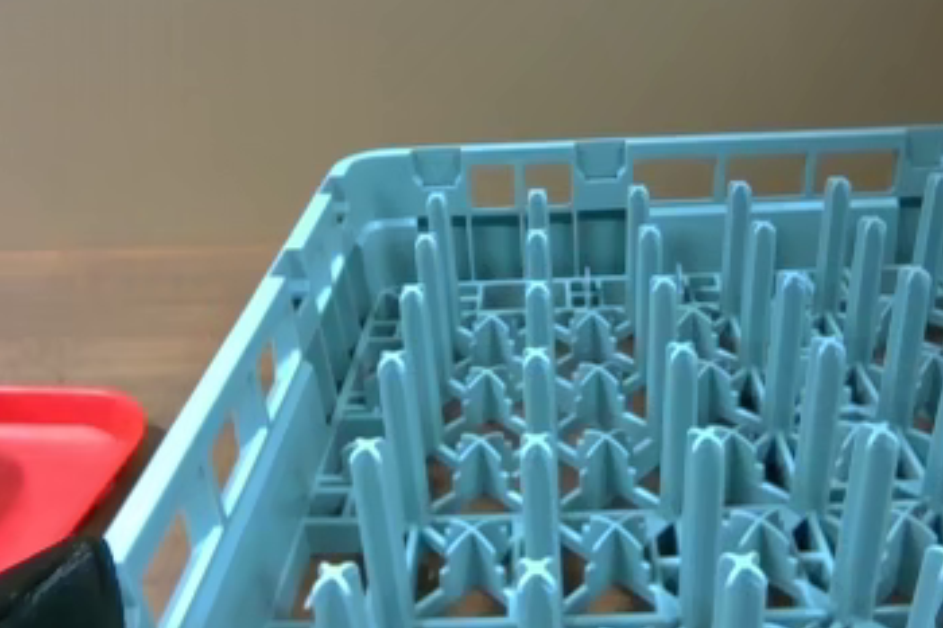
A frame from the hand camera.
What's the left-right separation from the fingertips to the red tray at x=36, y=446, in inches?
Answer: Left: 9.8 inches
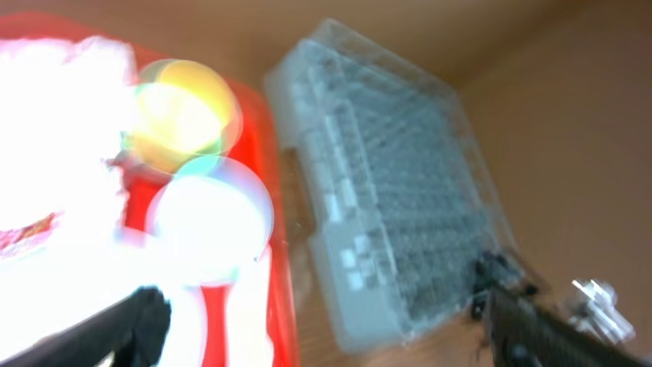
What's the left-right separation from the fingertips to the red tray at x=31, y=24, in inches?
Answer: Left: 11.3 inches
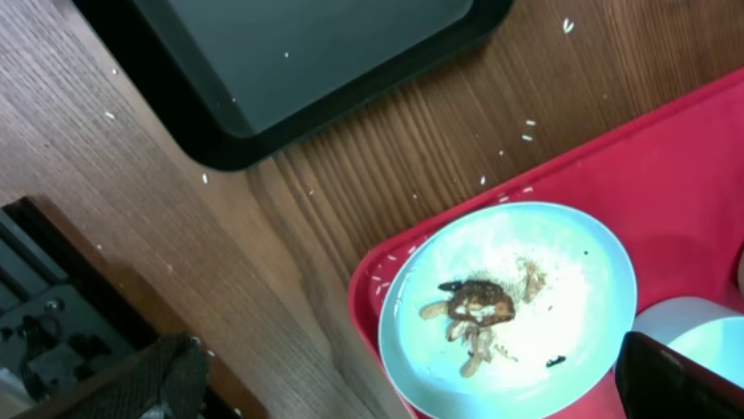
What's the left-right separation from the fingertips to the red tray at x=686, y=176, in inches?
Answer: Right: 7.6 inches
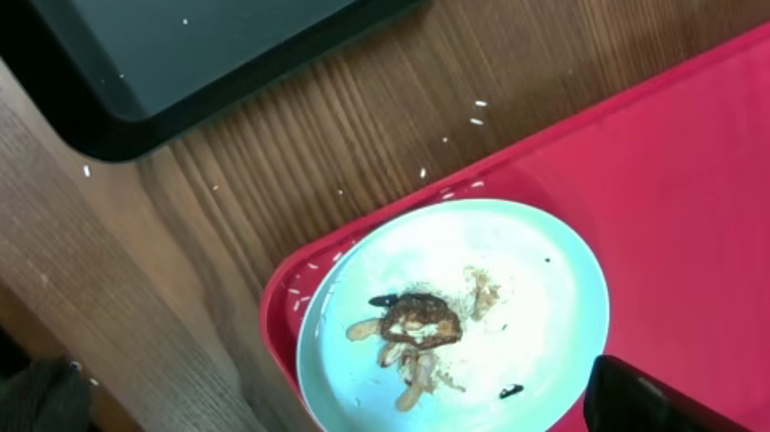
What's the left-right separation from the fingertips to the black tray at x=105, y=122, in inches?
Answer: Left: 4.3 inches
